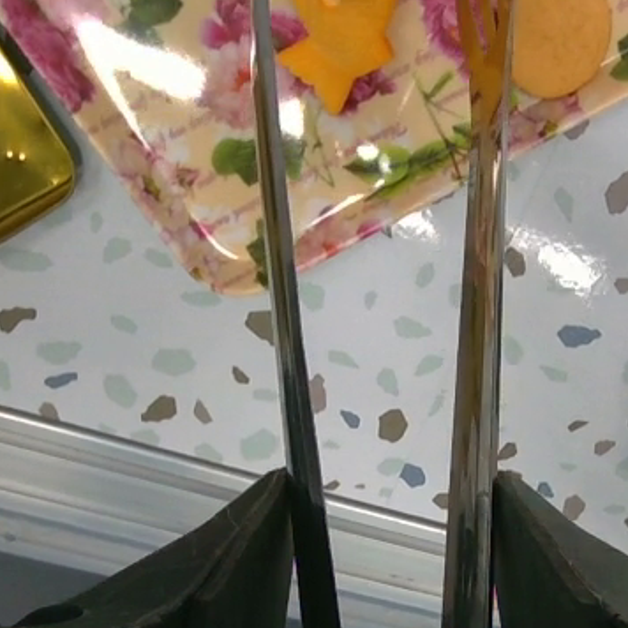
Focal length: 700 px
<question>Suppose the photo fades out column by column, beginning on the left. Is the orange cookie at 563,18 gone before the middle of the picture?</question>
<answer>no</answer>
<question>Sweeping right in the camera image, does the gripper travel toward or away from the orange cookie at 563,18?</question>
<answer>toward</answer>
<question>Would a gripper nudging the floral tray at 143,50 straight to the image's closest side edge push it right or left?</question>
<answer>left</answer>
